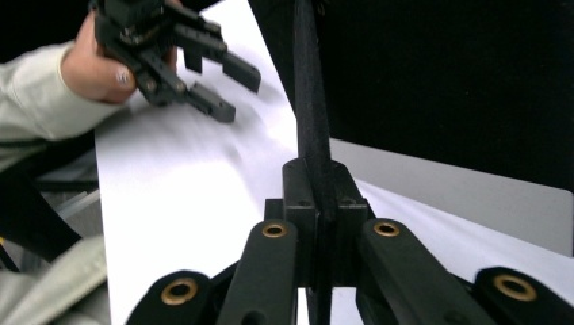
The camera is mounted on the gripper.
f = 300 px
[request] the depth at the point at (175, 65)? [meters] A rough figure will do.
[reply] 0.30
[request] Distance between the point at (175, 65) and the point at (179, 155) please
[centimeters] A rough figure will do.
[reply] 9
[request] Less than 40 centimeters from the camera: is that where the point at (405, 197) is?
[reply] yes
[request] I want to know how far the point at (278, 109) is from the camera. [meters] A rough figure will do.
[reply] 0.28
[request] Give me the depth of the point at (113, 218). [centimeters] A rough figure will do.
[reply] 26
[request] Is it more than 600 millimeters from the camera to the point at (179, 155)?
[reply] no
